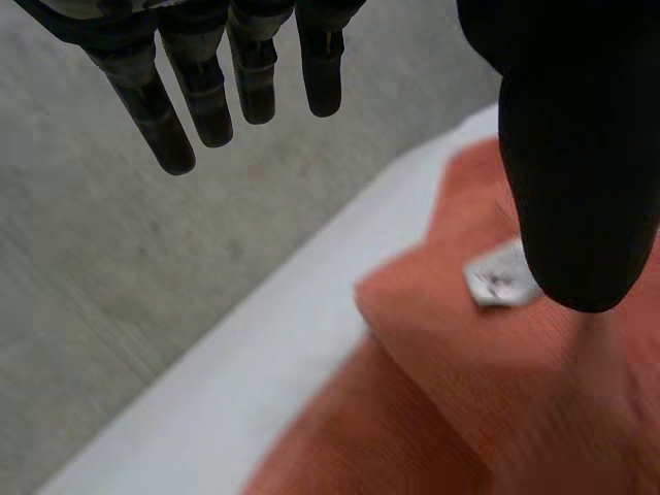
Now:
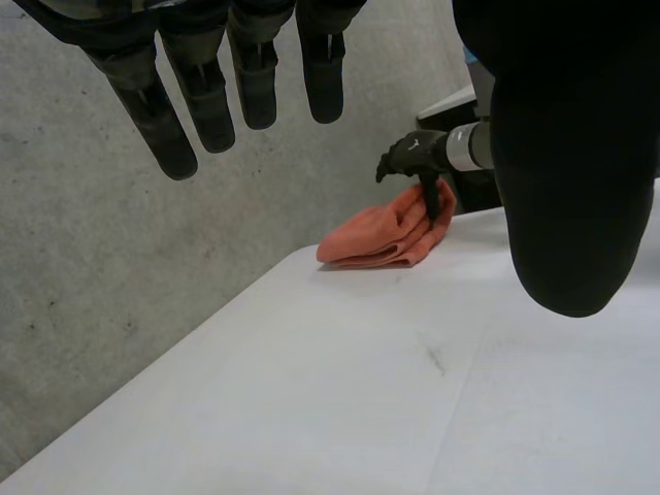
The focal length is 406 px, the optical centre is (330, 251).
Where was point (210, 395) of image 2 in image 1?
[315, 293]
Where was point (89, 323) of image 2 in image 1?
[193, 245]
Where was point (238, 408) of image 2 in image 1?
[344, 296]
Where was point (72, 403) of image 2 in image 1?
[191, 324]
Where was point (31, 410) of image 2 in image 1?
[155, 330]
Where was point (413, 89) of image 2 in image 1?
out of view
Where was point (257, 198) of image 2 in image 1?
[347, 105]
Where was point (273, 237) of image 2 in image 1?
[372, 146]
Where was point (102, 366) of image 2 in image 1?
[213, 288]
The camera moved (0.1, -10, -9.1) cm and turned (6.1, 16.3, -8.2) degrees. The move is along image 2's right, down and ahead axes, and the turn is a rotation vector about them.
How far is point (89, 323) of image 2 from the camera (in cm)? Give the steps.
Match in image 1: (193, 245)
Lens distortion: small
Without the rotation = (193, 245) rotated by (-6.1, -16.3, 8.2) degrees = (46, 259)
Shift in y = 259 - 323 = -64 px
Pixels from centre = 259 - 251 = 8 px
Depth = (focal length * move down - pixels from centre * move ahead) / shift = (406 * (-10) - 8 * (-9.1)) / (-64) = (-4060 - (-72.8)) / (-64) = -3987.2 / (-64) = 62.3 cm
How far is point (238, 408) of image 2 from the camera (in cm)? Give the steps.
Match in image 1: (344, 296)
Lens distortion: small
Without the rotation = (344, 296) rotated by (-6.1, -16.3, 8.2) degrees = (216, 336)
Shift in y = 336 - 408 = -72 px
Pixels from centre = 336 - 251 = 85 px
Depth = (focal length * move down - pixels from centre * move ahead) / shift = (406 * (-10) - 85 * (-9.1)) / (-72) = (-4060 - (-773.5)) / (-72) = -3286.5 / (-72) = 45.6 cm
